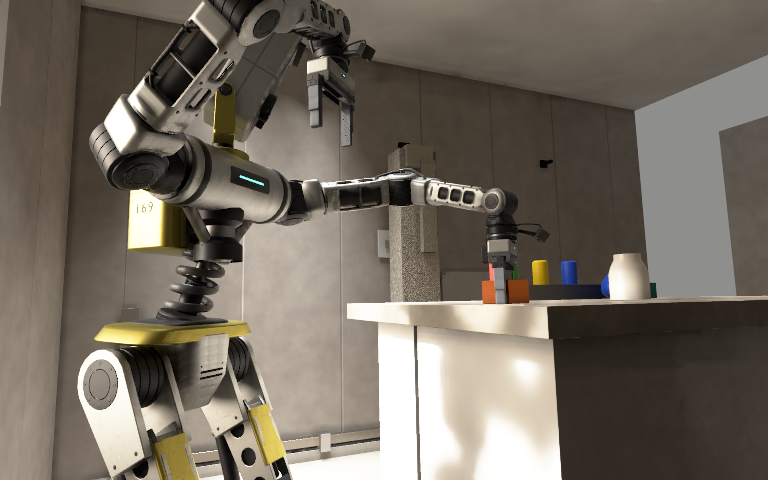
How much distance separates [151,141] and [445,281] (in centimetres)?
271.0

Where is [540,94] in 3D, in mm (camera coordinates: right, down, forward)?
(1262, -1173, 3824)

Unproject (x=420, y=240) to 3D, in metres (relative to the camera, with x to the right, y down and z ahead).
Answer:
(0.225, 0.003, 2.922)

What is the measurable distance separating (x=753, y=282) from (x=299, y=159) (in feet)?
14.475

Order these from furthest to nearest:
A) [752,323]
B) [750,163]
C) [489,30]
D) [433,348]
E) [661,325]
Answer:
[750,163] → [489,30] → [433,348] → [752,323] → [661,325]

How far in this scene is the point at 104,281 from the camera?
2.484m

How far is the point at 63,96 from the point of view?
2.296 metres

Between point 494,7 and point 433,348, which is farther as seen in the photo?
point 494,7

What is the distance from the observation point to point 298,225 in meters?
2.923

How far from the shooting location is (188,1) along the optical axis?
2.585m

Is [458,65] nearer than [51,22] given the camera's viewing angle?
No

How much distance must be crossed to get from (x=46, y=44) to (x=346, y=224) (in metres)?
1.737

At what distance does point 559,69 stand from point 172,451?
350.1 centimetres

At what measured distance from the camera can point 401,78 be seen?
10.943 ft

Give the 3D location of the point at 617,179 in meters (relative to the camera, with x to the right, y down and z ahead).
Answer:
(1.993, -0.517, 4.050)

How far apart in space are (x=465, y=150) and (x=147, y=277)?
7.396 feet

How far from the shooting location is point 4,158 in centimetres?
157.9

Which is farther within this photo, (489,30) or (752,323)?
(489,30)

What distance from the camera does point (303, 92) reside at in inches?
119.64

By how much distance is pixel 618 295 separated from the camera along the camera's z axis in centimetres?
127.7

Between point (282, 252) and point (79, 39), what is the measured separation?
5.206 ft

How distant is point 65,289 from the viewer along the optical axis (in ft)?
7.918

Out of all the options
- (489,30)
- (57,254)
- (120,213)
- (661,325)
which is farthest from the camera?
(489,30)
